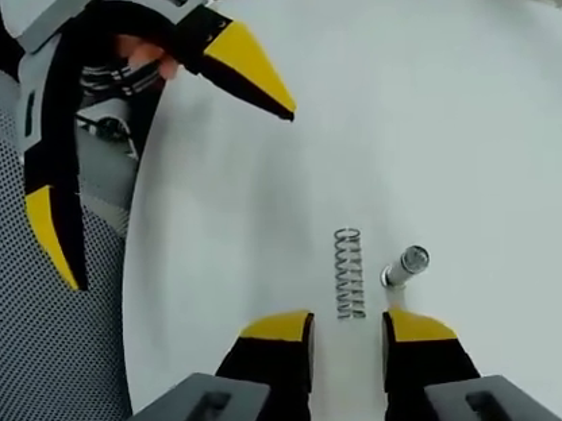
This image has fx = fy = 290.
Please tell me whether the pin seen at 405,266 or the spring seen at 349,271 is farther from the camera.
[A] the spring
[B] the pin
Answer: A
